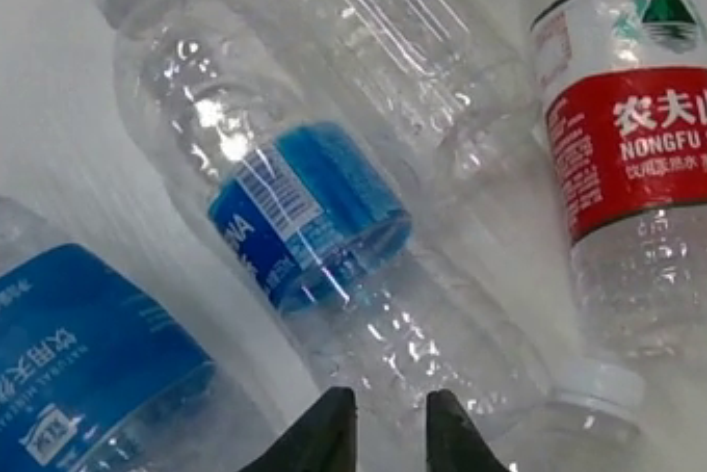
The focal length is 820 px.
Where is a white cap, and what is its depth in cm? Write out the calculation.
Position in the image: (593, 383)
Endpoints: (557, 373), (640, 398)
Span in pixels = √((640 - 557)² + (398 - 373)²) = 87 px
Physical span ≈ 2.8 cm
Distance from the camera = focal length · physical span / span in pixels = 820 · 2.8 / 87 = 26.4 cm
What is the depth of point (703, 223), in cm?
26.5
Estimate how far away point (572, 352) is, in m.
0.311
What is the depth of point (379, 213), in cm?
26.9
